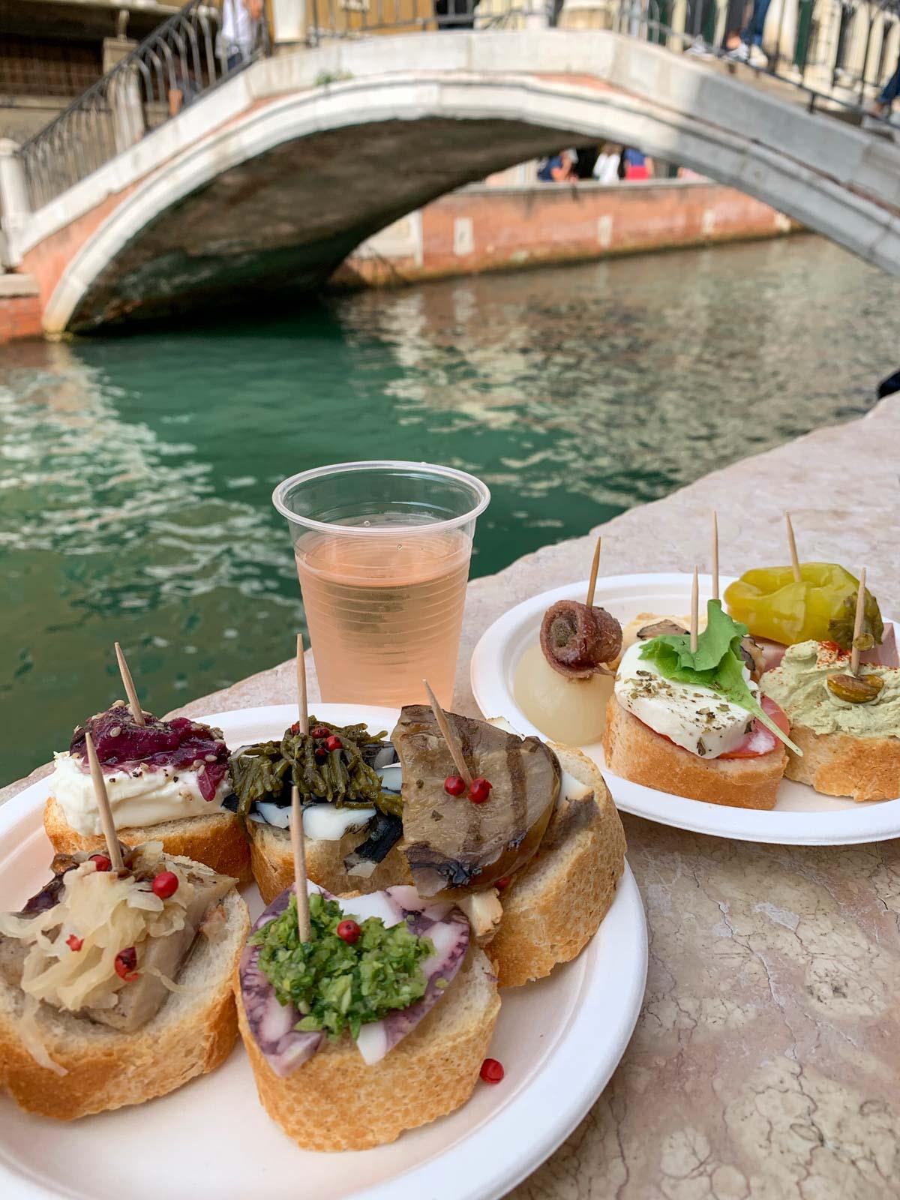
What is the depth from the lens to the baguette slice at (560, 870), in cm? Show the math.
Edges: (580, 751), (499, 987)
Physical size across the line of sight: about 5.9 cm
Apparent size = sqrt((580 - 499)^2 + (987 - 751)^2) = 250 px
Focal length: about 920 px
Distance from the camera = focal length * physical size / apparent size = 920 * 5.9 / 250 = 21.7 cm
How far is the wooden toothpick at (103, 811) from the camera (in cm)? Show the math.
Edges: (85, 732), (120, 873)
Physical size across the line of sight: about 3.2 cm
Apparent size = sqrt((120 - 85)^2 + (873 - 732)^2) = 145 px
Distance from the camera = focal length * physical size / apparent size = 920 * 3.2 / 145 = 20.3 cm
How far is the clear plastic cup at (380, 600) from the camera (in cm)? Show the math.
Edges: (380, 461), (380, 706)
Physical size across the line of sight: about 8.3 cm
Apparent size = 706 - 461 = 245 px
Distance from the camera = focal length * physical size / apparent size = 920 * 8.3 / 245 = 31.2 cm
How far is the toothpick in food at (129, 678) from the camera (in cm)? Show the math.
Edges: (115, 642), (140, 725)
Physical size across the line of sight: about 2.3 cm
Apparent size = sqrt((140 - 115)^2 + (725 - 642)^2) = 87 px
Distance from the camera = focal length * physical size / apparent size = 920 * 2.3 / 87 = 24.3 cm
